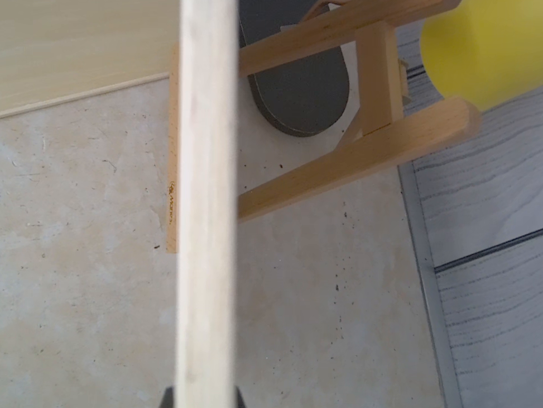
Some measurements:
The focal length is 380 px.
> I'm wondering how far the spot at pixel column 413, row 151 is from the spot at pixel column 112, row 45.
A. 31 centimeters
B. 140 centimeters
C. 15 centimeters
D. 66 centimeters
A. 31 centimeters
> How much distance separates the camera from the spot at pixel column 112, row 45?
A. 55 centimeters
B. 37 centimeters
B. 37 centimeters
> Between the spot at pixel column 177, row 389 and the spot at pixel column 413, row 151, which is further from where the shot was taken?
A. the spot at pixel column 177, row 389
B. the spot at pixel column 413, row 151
B. the spot at pixel column 413, row 151
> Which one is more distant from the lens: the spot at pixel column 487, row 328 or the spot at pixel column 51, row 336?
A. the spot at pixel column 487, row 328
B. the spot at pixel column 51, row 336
A. the spot at pixel column 487, row 328
